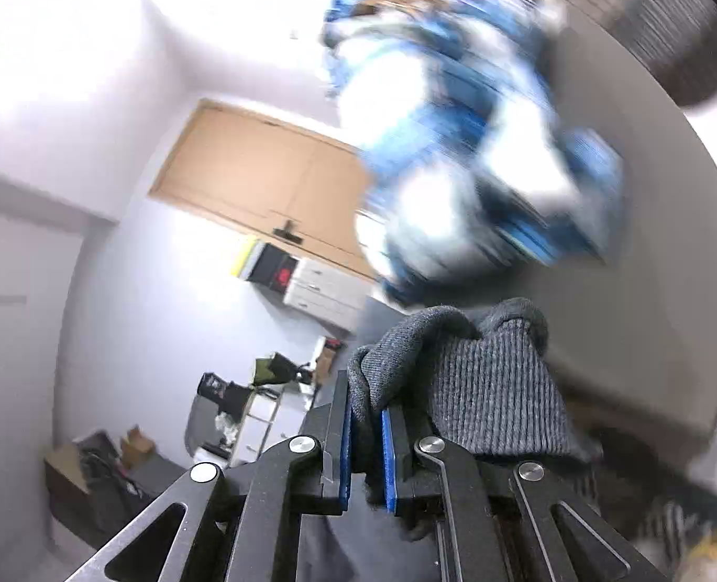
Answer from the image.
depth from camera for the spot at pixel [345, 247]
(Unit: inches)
~79.0 inches

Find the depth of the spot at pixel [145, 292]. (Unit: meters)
~1.860 meters

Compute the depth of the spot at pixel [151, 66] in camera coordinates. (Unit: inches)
~56.3 inches

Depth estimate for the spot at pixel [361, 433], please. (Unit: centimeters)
~9.3 centimeters

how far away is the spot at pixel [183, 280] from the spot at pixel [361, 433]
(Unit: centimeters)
~213.6 centimeters

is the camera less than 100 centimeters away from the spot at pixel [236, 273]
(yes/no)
no

